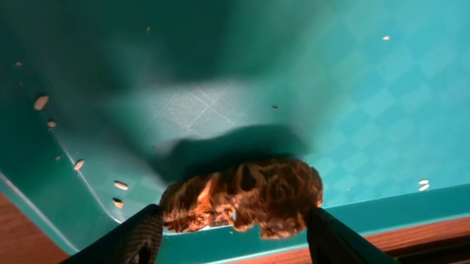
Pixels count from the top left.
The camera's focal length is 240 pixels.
What left-right and up-down translation of the end effector aligns it with the teal tray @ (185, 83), leaving depth alone in m? A rough figure will do.
Answer: Left: 0.02 meters, then up: 0.05 meters
